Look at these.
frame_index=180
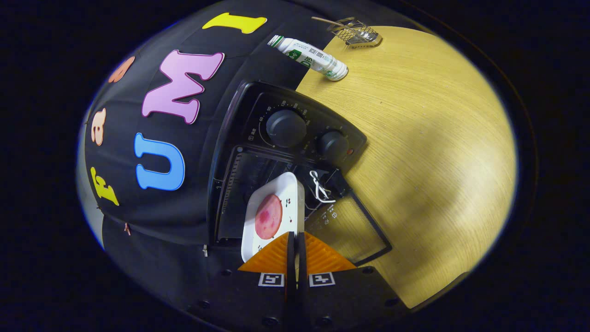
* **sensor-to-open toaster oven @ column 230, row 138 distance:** 0.12 meters.
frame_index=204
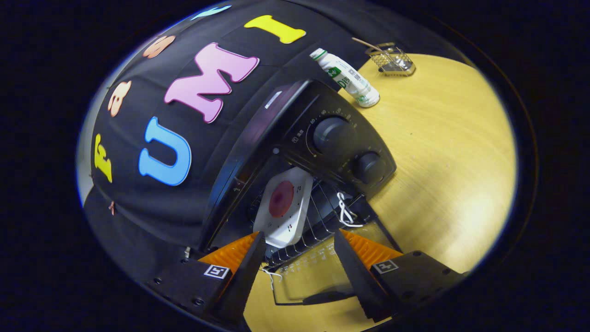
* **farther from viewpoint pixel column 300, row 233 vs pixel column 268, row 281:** Pixel column 268, row 281.
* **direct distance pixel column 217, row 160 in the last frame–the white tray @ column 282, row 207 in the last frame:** 0.51 meters.
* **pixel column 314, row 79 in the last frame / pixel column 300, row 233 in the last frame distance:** 0.20 meters.
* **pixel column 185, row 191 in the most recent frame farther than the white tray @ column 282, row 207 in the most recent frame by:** 0.36 meters.
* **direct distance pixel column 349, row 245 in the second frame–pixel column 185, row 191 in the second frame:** 0.79 meters.
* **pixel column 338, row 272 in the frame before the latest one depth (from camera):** 0.06 meters.
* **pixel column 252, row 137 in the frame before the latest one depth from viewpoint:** 0.13 meters.
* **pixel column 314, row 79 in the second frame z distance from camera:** 0.09 meters.
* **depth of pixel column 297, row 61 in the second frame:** 0.49 meters.
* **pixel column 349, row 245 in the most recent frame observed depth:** 0.10 meters.
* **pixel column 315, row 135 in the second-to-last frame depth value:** 0.16 meters.
